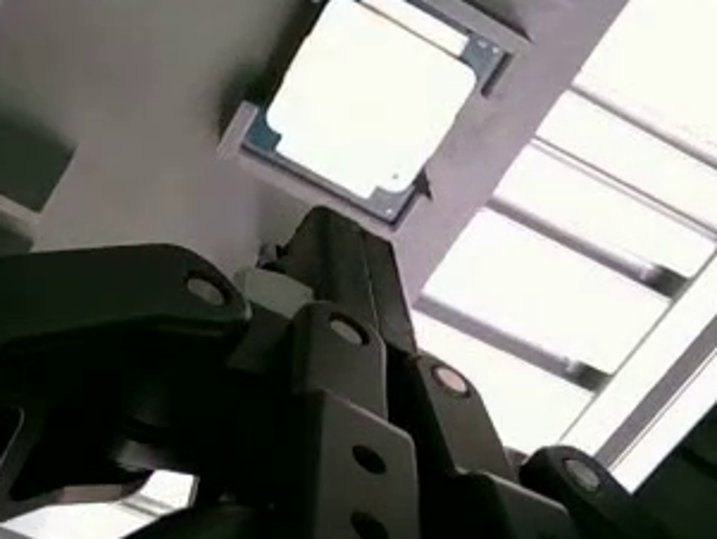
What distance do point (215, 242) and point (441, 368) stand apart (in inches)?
6.06

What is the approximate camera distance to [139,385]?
0.356ft

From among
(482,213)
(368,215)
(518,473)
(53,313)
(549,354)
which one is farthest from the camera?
(549,354)

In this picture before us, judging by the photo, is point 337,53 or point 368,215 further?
point 368,215

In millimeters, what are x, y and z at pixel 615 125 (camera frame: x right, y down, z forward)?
(71, -39, 271)

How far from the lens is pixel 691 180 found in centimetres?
28.0

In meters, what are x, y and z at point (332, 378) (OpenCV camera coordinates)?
(-0.003, 0.013, 0.111)

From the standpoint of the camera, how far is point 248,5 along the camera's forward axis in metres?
0.244

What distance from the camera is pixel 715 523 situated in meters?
1.450

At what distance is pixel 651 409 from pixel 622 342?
2.9 cm

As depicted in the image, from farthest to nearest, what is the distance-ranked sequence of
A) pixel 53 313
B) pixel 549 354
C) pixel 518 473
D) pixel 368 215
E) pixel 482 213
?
pixel 549 354
pixel 482 213
pixel 368 215
pixel 518 473
pixel 53 313

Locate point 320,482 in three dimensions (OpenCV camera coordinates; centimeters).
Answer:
(-0.4, 2.0, 8.7)

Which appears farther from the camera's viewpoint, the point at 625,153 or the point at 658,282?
the point at 658,282

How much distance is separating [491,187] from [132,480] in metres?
0.179

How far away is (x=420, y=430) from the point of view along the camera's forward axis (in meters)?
0.120

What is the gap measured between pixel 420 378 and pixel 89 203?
0.547 ft

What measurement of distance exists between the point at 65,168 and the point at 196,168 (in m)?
0.036

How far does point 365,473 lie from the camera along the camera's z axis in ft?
0.305

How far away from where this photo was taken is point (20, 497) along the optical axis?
3.97 inches

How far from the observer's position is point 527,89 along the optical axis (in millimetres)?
257

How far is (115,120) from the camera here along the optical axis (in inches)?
10.08

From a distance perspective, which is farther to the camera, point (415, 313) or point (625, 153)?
point (415, 313)

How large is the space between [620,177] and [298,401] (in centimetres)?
19.9
